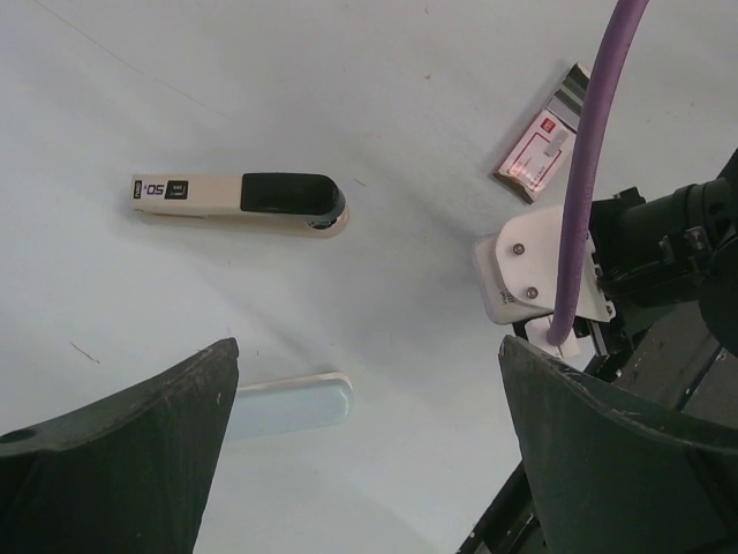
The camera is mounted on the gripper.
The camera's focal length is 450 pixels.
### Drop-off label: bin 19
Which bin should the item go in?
The item should go in bin 19.

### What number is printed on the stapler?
50

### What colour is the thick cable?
Purple

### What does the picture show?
A robot gripper's dark fingers are over a pale surface with a beige and black stapler, a small red and white box, a pale blue rounded object, and another robotic device with a purple cable.

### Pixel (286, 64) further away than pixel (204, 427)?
yes

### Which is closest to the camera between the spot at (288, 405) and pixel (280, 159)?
spot at (288, 405)

